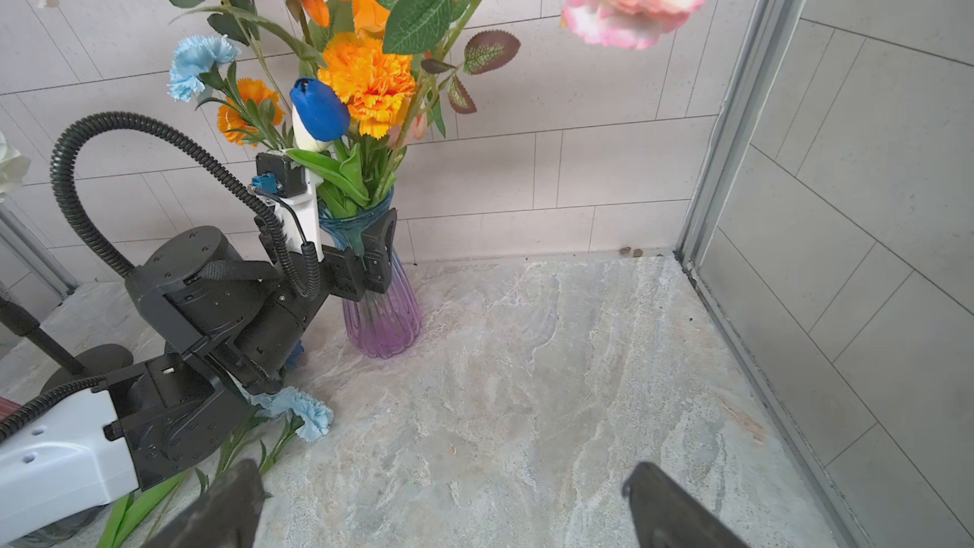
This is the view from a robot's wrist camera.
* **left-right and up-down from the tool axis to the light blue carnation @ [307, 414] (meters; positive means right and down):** (-0.16, 0.25)
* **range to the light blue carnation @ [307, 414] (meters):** 0.43
